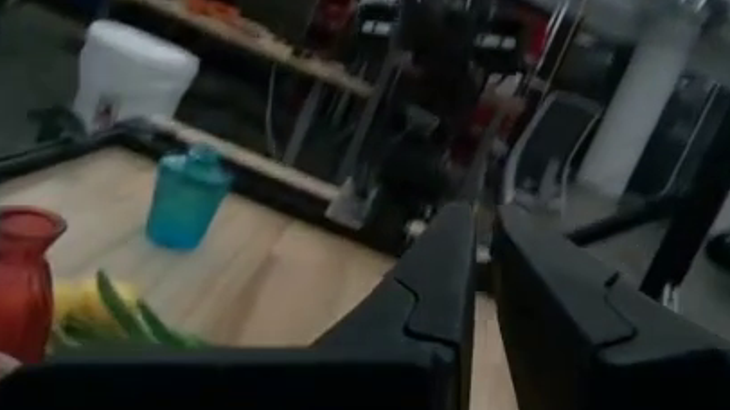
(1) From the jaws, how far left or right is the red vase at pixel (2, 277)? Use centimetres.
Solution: Should be 24.3 cm left.
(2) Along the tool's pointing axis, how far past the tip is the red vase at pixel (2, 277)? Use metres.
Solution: It's 0.167 m.
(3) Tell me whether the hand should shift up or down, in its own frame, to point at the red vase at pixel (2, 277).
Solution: You'd move down.
